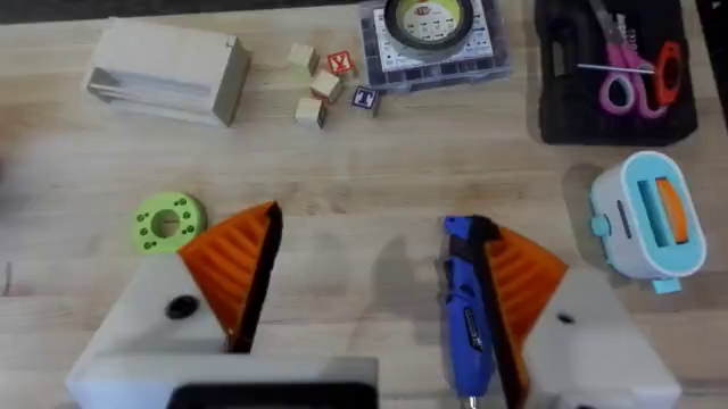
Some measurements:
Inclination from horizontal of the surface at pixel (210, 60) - 1°
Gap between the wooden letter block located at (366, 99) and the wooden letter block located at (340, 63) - 0.029 m
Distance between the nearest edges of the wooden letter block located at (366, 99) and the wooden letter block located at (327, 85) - 0.023 m
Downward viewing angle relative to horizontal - 77°
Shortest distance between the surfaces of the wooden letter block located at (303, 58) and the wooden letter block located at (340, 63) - 0.018 m
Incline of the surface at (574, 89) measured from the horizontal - 10°
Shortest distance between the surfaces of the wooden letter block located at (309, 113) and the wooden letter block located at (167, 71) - 0.089 m
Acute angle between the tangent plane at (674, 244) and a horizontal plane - 6°
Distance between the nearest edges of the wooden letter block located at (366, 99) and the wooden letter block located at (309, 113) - 0.037 m
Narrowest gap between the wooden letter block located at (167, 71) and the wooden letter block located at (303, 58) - 0.059 m
